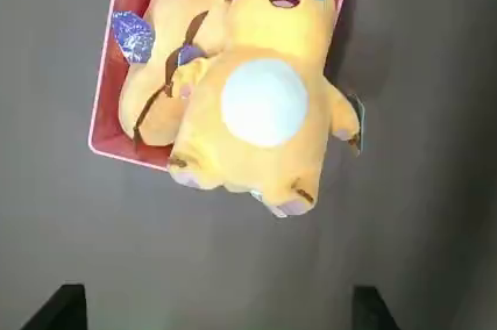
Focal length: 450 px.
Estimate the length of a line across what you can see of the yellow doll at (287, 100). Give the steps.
Real span ≈ 16.0 cm
Endpoints: (217, 55), (350, 140)
Apparent span = √((350 − 217)² + (140 − 55)²) = 158 px
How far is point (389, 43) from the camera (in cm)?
57.8
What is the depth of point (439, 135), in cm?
60.5
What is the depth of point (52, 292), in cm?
69.6
